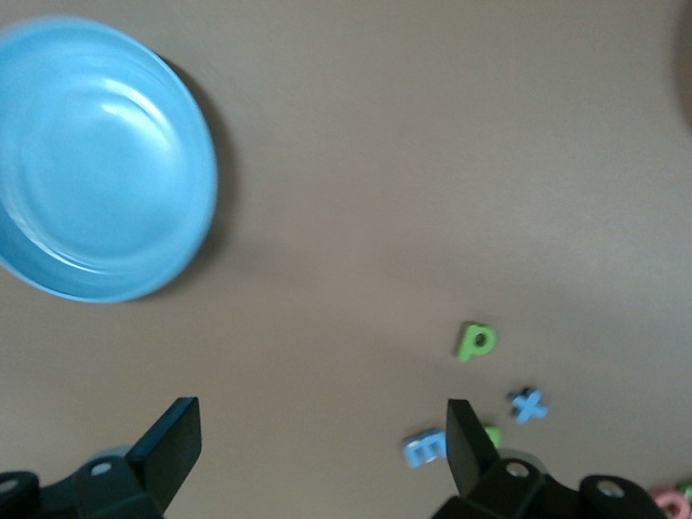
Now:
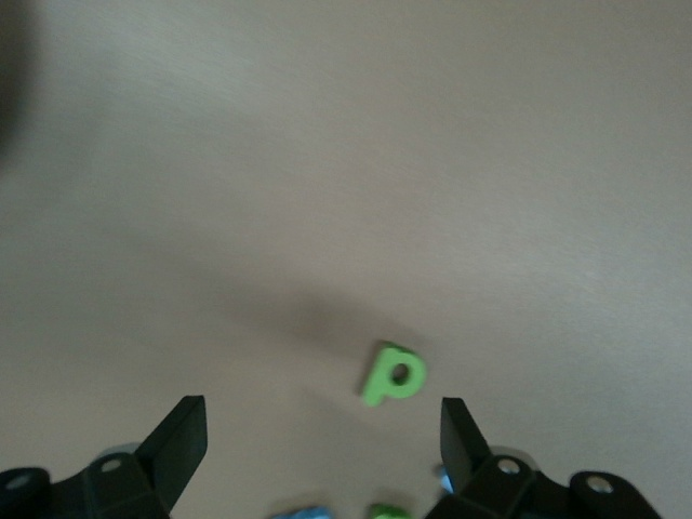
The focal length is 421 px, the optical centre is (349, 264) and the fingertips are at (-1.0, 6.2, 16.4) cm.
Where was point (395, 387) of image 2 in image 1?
[478, 348]
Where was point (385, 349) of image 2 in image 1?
[469, 326]
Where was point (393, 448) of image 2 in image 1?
[480, 386]
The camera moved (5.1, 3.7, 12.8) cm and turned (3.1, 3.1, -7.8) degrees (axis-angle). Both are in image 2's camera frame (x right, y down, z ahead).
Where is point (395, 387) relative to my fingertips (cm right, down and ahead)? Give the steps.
In image 1: (478, 348)
Lens distortion: small
Corrected for the turn = (478, 348) rotated by (-3.1, -3.1, 7.8) degrees = (441, 386)
Shift in x = 441 - 395 = 46 px
Pixels from centre = 441 - 349 = 92 px
Depth = (focal length × move right - pixels from centre × move ahead) / shift = (421 × 5.1 - 92 × 12.8) / 46 = (2147.1 - 1177.6) / 46 = 969.5 / 46 = 21.1 cm
Right of the camera = (x - centre x) × depth / focal length = (395 - 349) × 21.1 / 421 = 2.3 cm
Down from the camera = (y - centre y) × depth / focal length = (387 - 264) × 21.1 / 421 = 6.2 cm
Offset = (right, down, depth) - fingertips = (2.3, 6.2, 21.1) - (-1.0, 6.2, 16.4) = (3.3, 0.0, 4.7) cm
Would closing now pinch that exact spot? no
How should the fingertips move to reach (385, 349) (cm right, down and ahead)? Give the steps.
In image 1: (469, 326)
Lens distortion: small
Corrected for the turn = (469, 326) rotated by (-3.1, -3.1, 7.8) degrees = (435, 363)
Shift in x = 435 - 385 = 50 px
Pixels from centre = 435 - 349 = 86 px
Depth = (focal length × move right - pixels from centre × move ahead) / shift = (421 × 5.1 - 86 × 12.8) / 50 = (2147.1 - 1100.8) / 50 = 1046.3 / 50 = 20.9 cm
Right of the camera = (x - centre x) × depth / focal length = (385 - 349) × 20.9 / 421 = 1.8 cm
Down from the camera = (y - centre y) × depth / focal length = (349 - 264) × 20.9 / 421 = 4.2 cm
Offset = (right, down, depth) - fingertips = (1.8, 4.2, 20.9) - (-1.0, 6.2, 16.4) = (2.8, -2.0, 4.5) cm
Would closing now pinch that exact spot? no
